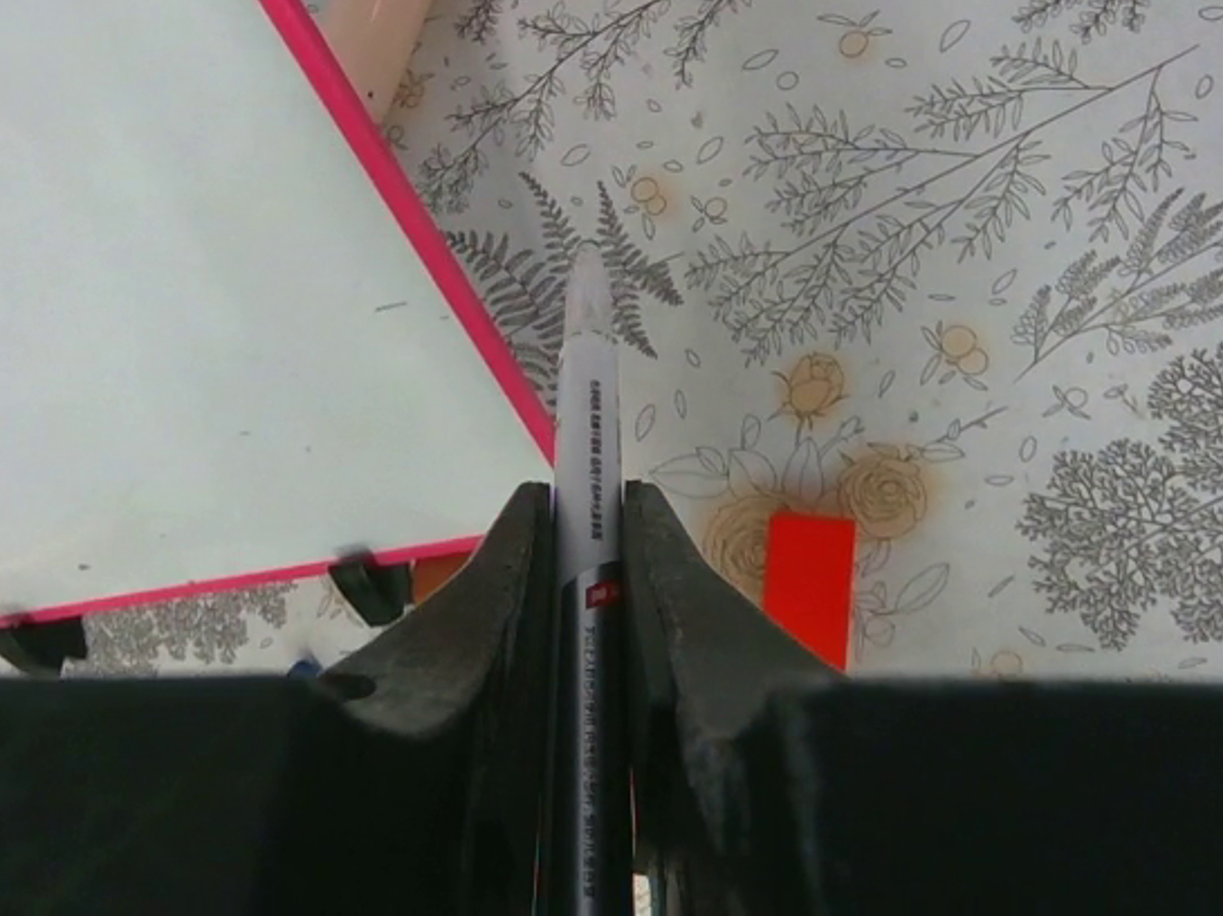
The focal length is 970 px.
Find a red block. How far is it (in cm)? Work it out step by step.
Location: (813, 544)
Edge pixels: (766, 587), (851, 592)
Size in pixels = √((851 − 766)² + (592 − 587)²) = 85 px
Actual size ≈ 2.5 cm
Depth = focal length × actual size ÷ size in pixels = 970 × 2.5 ÷ 85 = 28.5 cm
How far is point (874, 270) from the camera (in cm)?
29.9
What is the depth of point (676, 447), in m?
0.318
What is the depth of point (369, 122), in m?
0.202
